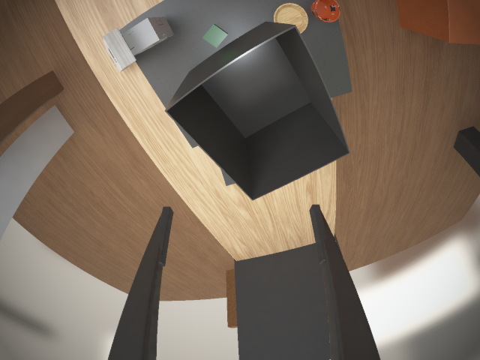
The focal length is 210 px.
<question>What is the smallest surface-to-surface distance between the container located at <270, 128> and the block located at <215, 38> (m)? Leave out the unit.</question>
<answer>0.009</answer>
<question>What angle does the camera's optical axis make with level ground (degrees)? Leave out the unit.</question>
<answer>46</answer>
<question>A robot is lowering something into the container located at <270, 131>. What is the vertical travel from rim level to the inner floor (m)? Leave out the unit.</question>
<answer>0.203</answer>
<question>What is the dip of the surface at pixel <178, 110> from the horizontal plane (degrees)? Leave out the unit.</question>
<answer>90</answer>
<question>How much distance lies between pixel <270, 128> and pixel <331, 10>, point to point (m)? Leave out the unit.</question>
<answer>0.308</answer>
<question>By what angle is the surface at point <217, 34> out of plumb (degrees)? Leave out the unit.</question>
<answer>90</answer>
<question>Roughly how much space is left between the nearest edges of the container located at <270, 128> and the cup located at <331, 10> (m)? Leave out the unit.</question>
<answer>0.088</answer>
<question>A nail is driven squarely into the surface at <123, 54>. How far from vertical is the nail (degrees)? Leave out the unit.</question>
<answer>32</answer>
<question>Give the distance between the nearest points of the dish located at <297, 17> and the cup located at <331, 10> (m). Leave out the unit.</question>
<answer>0.012</answer>
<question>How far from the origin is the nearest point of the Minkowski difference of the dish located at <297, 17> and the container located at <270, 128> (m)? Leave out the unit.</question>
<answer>0.010</answer>
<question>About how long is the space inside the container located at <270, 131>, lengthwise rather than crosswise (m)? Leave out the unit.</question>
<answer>0.211</answer>
